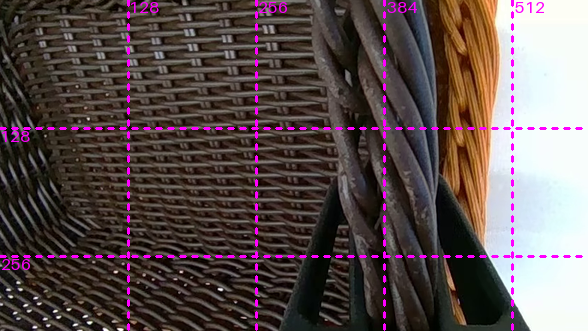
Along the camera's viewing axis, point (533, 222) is 24.9cm out.
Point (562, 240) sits 24.3cm from the camera.
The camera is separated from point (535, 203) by 24.7cm.
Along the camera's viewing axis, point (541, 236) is 24.8cm out.
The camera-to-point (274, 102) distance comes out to 22.5cm.
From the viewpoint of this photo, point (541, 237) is 24.8cm away.
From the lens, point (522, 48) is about 23.6cm away.
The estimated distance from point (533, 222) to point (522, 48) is 9.8cm.
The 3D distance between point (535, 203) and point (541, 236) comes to 2.0cm.
